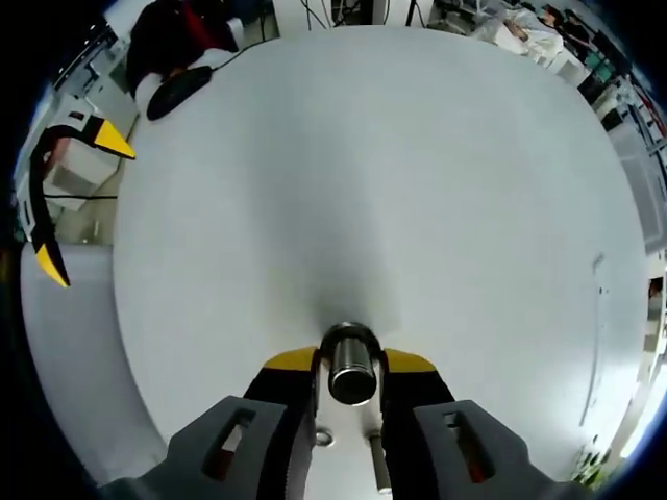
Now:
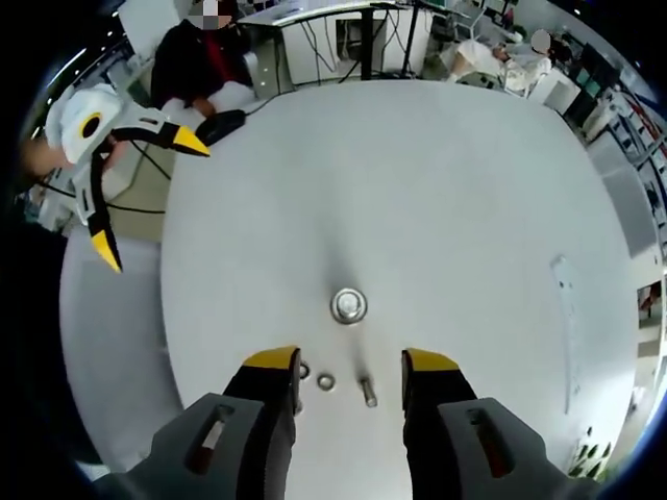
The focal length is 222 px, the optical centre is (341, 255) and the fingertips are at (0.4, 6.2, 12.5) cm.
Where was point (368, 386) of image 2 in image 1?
[377, 444]
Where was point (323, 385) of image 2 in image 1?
[319, 440]
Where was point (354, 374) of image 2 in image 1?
[361, 428]
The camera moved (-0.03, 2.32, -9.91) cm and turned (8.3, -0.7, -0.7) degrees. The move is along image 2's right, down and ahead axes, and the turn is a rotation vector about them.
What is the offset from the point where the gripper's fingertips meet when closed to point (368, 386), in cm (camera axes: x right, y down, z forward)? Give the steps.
In image 1: (377, 444)
Lens distortion: too large to triangulate
Depth by eye ≈ 17.8 cm
Right of the camera ≈ 2.5 cm
Down from the camera ≈ 12.2 cm
Offset = (right, down, depth) - fingertips = (2.5, 12.2, 17.8) - (0.4, 6.2, 12.5) = (2.1, 6.0, 5.3) cm
Between the fingers? no
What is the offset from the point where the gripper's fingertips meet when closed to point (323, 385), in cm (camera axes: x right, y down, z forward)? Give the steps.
In image 1: (319, 440)
Lens distortion: too large to triangulate
Depth by eye ≈ 20.2 cm
Right of the camera ≈ -1.8 cm
Down from the camera ≈ 13.6 cm
Offset = (right, down, depth) - fingertips = (-1.8, 13.6, 20.2) - (0.4, 6.2, 12.5) = (-2.2, 7.4, 7.7) cm
Between the fingers? no
